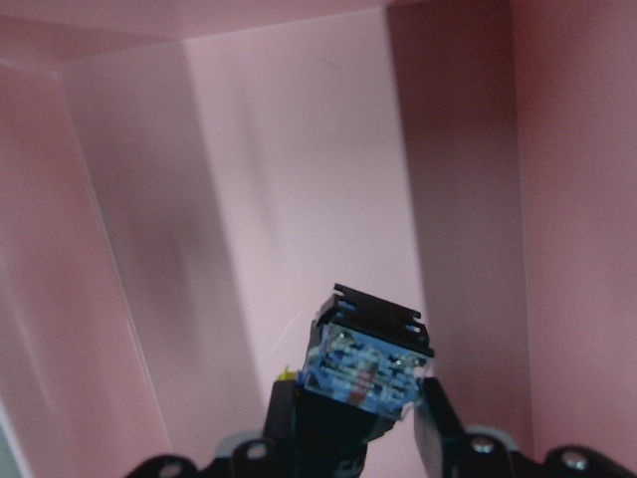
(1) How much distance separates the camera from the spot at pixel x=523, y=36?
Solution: about 22 cm
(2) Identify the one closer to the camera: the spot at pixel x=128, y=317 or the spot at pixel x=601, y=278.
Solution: the spot at pixel x=601, y=278
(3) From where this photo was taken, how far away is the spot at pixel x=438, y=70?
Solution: about 23 cm
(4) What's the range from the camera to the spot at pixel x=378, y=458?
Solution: about 28 cm
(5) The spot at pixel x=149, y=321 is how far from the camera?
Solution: about 25 cm
